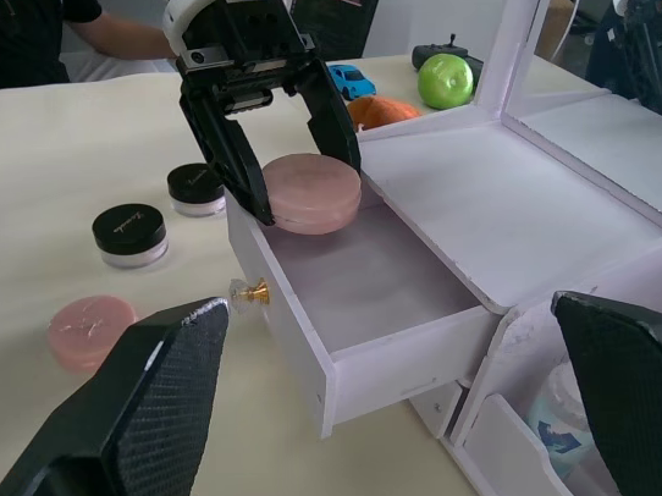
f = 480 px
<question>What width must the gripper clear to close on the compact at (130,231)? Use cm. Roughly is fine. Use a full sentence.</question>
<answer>In reality, the compact at (130,231) is 5 centimeters wide.</answer>
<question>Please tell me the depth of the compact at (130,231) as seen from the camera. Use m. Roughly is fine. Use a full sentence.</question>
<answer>Measured from the camera, the compact at (130,231) is 0.37 meters away.</answer>
